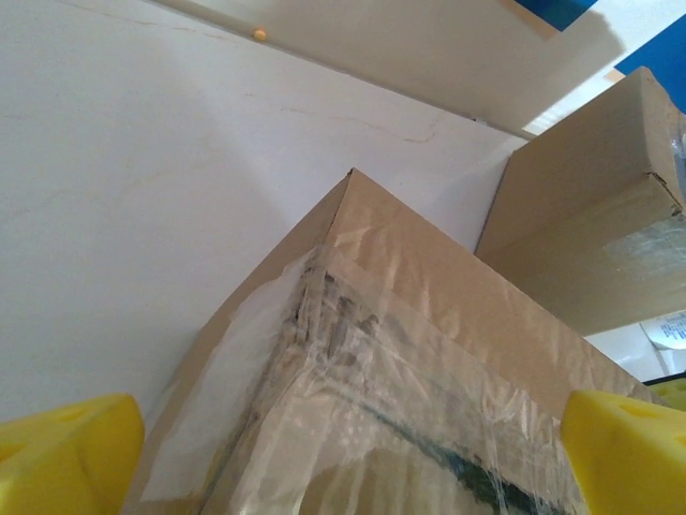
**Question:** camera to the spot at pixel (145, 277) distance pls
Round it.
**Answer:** 10 in

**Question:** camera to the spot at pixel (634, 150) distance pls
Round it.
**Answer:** 13 in

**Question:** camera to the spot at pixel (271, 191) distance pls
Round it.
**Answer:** 13 in

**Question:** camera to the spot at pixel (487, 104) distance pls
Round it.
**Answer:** 23 in

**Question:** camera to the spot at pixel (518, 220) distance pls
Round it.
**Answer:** 16 in

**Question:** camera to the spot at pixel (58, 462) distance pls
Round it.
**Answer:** 3 in

